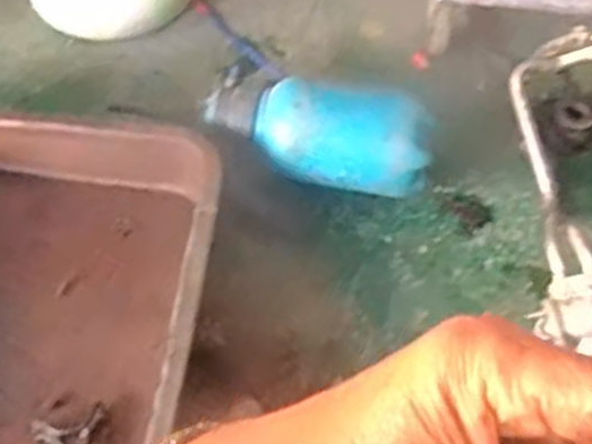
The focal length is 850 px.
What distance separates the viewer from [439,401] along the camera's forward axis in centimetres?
23.8

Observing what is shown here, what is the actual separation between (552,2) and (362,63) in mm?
280

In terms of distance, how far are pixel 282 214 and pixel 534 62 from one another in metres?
0.397

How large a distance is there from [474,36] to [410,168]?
1.075 ft

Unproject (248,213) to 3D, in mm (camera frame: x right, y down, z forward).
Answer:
(-58, -13, 1041)

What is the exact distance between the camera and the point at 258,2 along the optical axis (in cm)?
126.7

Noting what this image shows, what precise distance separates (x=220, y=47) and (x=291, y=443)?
0.973 metres

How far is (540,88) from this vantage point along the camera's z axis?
1.108m

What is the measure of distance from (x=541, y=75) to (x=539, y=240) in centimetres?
24.5

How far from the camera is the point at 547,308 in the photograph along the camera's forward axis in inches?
37.87

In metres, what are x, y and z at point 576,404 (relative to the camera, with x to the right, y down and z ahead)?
(0.073, 0.046, 0.228)

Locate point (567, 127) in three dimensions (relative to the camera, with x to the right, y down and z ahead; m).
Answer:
(0.358, -0.125, 1.105)

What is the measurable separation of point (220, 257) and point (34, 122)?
27.8 cm

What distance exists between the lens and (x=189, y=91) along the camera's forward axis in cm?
118.2

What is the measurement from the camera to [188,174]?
3.372ft

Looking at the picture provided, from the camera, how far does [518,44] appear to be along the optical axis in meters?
1.197

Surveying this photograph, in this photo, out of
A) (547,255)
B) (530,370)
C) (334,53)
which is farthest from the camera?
(334,53)

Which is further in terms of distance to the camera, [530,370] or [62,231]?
[62,231]

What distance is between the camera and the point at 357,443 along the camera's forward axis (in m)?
0.247

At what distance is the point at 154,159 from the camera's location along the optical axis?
1024mm

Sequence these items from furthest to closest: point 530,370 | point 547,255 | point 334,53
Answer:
point 334,53, point 547,255, point 530,370
